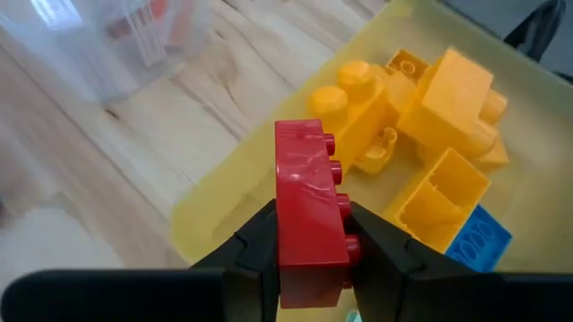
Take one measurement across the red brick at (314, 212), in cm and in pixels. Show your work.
True span ≈ 2.3 cm
Edge pixels: (277, 214), (349, 212)
Span in the image = √((349 - 277)² + (214 - 212)²) = 72 px
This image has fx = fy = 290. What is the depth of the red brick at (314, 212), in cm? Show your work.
Distance = focal length · true span / span in the image = 290 · 2.3 / 72 = 9.3 cm
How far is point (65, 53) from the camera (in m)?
0.177
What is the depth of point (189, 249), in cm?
19.4
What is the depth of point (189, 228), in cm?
20.0
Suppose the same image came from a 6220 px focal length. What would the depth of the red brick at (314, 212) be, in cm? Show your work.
Distance = focal length · true span / span in the image = 6220 · 2.3 / 72 = 198.7 cm
